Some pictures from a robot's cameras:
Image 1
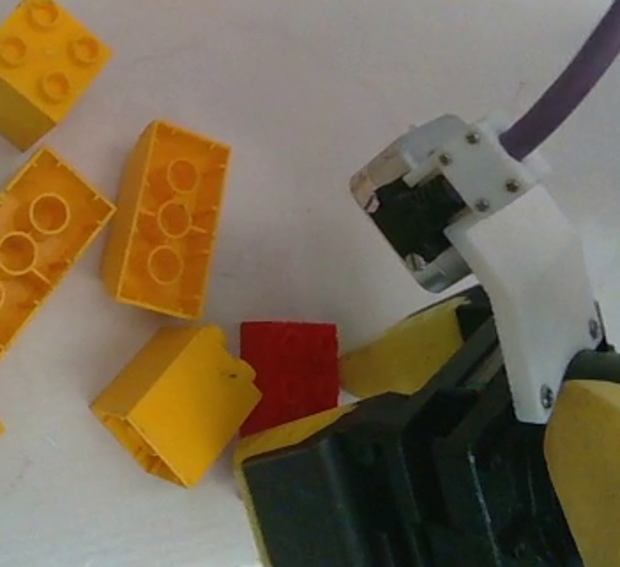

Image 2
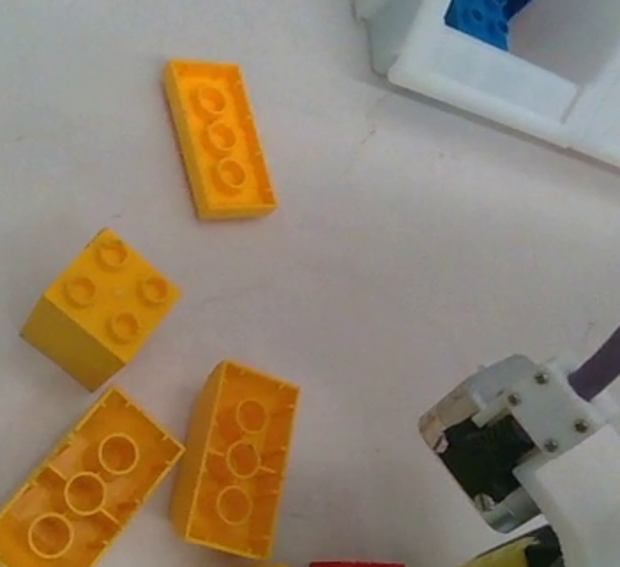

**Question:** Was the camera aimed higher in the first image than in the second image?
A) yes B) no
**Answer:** B

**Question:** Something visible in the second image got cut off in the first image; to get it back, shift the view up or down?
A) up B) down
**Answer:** A

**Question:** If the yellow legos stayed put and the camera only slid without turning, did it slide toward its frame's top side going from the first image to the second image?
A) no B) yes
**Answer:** B

